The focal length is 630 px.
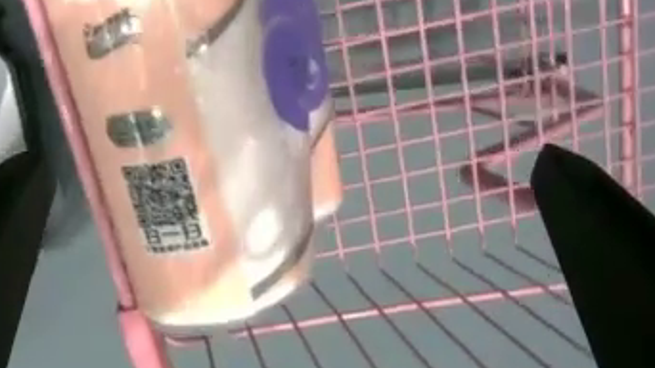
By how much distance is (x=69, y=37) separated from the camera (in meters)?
0.22

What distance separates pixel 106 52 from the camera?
0.705ft

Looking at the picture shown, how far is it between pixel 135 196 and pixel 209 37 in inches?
2.69

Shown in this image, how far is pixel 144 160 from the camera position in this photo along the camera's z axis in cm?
23.0

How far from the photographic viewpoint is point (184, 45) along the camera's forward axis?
219 millimetres

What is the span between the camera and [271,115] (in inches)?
9.99

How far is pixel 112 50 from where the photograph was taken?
214 millimetres

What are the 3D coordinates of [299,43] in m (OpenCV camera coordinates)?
(-0.014, -0.063, 0.284)

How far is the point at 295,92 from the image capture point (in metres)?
0.27

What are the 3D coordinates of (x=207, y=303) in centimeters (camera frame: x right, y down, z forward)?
(-5.0, 5.0, 25.3)

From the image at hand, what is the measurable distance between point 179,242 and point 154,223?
0.01m

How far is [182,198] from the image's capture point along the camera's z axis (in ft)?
0.78

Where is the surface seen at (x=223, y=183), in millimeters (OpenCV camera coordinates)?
(-41, 0, 240)

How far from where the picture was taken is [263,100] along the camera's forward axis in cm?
24.9

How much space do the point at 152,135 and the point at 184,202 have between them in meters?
0.03

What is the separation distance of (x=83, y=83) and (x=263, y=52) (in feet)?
0.23
